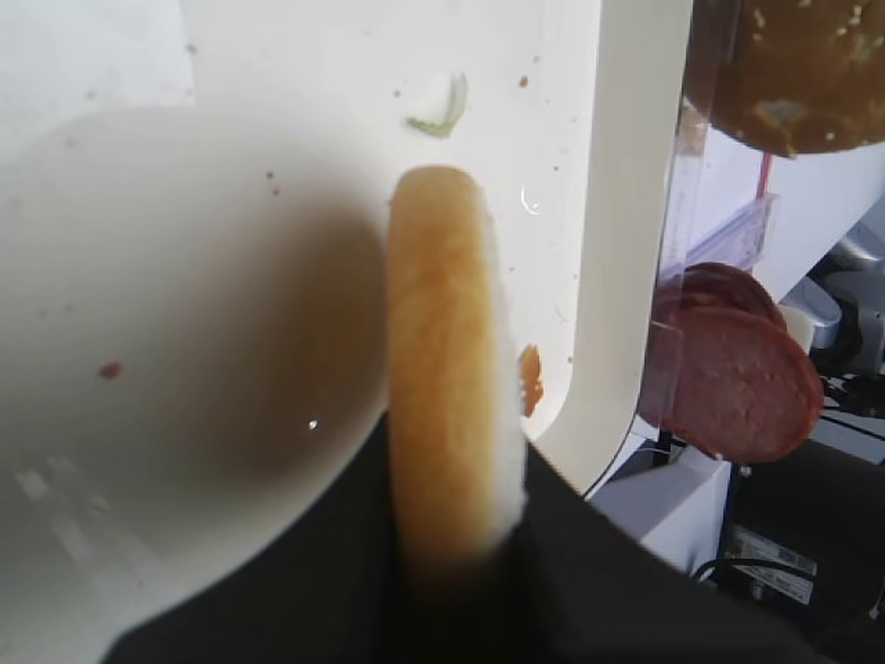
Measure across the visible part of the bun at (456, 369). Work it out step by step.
True span ≈ 1.5 cm
Edges: (389, 371), (515, 368)
Apparent span = √((515 - 389)² + (371 - 368)²) = 126 px
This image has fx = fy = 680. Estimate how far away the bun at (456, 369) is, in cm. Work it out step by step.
Depth = focal length × true span / apparent span = 680 × 1.5 / 126 = 8.1 cm
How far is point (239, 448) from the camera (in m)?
0.143
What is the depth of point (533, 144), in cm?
19.1
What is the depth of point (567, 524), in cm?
7.8
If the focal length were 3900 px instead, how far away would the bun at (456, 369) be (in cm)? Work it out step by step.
Depth = focal length × true span / apparent span = 3900 × 1.5 / 126 = 46.4 cm
